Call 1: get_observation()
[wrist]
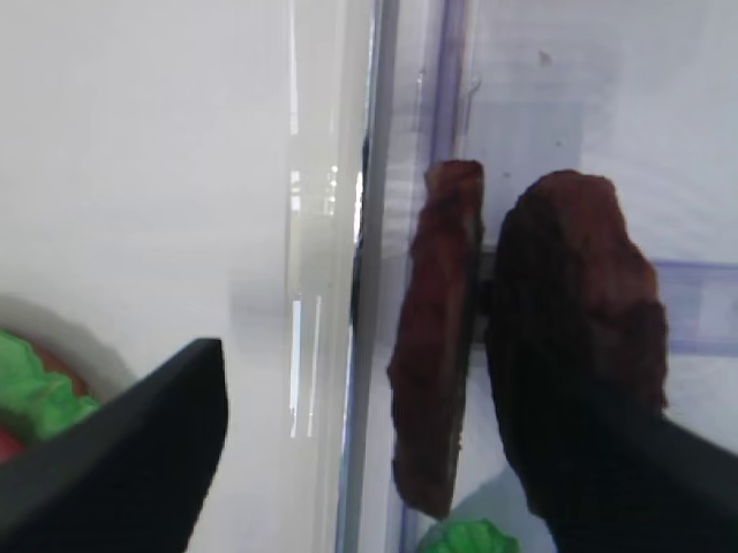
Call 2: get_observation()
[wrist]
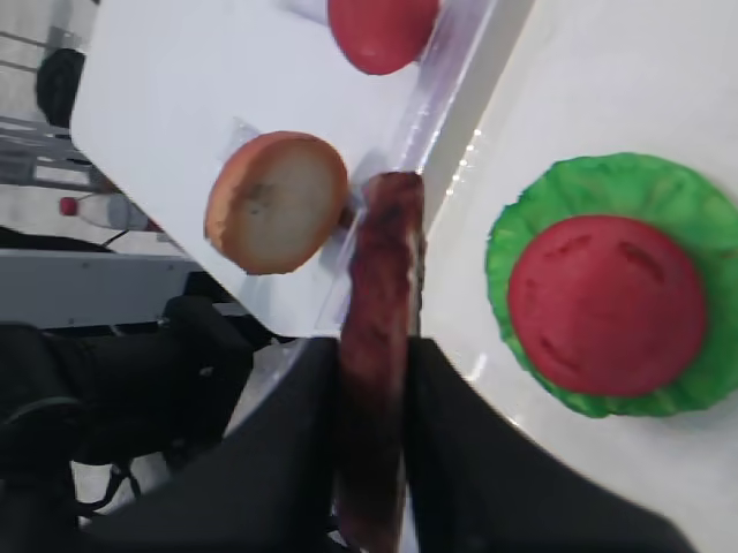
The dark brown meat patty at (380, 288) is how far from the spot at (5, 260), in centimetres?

91.7

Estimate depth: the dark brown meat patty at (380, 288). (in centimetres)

10.7

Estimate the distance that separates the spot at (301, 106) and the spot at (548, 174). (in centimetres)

21.2

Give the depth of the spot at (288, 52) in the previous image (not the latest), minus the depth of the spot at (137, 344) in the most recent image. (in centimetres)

-26.2

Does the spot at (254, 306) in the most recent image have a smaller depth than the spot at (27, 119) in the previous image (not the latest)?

no

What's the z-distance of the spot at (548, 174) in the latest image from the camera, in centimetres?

27.3

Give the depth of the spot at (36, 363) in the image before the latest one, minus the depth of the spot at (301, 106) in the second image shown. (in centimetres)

-24.0

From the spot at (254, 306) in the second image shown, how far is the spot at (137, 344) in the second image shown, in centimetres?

9.7

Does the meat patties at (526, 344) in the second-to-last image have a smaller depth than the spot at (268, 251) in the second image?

yes

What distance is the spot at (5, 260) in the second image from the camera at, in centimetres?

84.3

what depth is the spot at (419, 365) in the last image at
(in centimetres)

10.3

